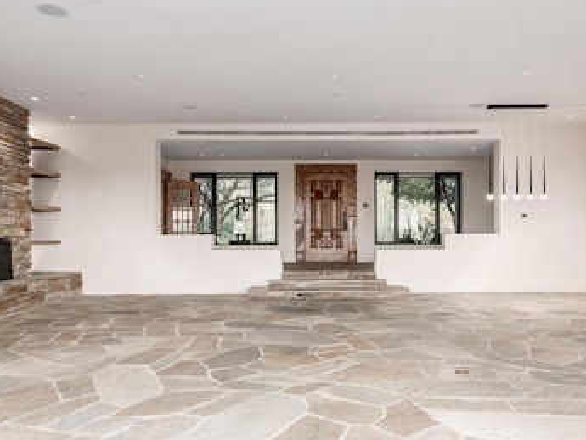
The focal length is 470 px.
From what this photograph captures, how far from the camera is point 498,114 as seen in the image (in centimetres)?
863

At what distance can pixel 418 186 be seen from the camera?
13.0 metres

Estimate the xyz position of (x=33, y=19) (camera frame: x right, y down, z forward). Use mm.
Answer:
(-2617, -2035, 4962)

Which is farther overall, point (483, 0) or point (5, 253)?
point (5, 253)

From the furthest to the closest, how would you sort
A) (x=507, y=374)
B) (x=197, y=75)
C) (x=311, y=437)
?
(x=197, y=75) > (x=507, y=374) > (x=311, y=437)

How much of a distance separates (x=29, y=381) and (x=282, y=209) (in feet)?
29.6

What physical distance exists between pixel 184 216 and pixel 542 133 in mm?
8221

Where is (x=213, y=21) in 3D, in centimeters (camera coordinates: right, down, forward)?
(-80, -203, 489)

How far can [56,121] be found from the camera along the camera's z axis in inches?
373

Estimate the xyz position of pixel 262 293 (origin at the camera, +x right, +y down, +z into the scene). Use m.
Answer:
(-0.56, 1.40, 9.16)

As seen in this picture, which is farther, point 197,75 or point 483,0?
point 197,75

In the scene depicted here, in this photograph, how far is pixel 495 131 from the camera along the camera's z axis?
925cm

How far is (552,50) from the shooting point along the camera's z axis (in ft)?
17.9

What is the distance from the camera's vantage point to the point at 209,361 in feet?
15.4

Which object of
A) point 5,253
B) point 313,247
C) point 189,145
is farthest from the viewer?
point 313,247

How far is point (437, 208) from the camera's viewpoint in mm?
12894

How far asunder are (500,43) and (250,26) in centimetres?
283

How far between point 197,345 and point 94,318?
8.15 feet

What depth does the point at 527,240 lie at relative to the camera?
30.7ft

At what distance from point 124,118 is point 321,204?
218 inches

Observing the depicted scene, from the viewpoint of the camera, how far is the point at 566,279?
918 centimetres

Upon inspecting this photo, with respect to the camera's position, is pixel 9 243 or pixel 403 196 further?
pixel 403 196

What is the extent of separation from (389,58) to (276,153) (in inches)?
235
